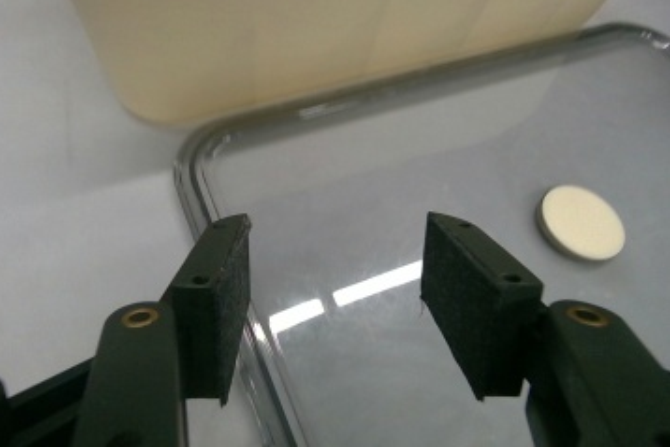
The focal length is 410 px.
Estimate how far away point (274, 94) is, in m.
0.183
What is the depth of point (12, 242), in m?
0.149
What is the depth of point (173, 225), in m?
0.158
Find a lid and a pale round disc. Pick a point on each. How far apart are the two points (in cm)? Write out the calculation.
Lid: at (453, 139), depth: about 19.4 cm
Pale round disc: at (581, 225), depth: about 17.0 cm
Offset across the image: about 6.1 cm
Depth offset = 19.4 - 17.0 = 2.4 cm
Distance = sqrt(offset across the image^2 + depth offset^2) = sqrt(6.1^2 + 2.4^2) = 6.6 cm
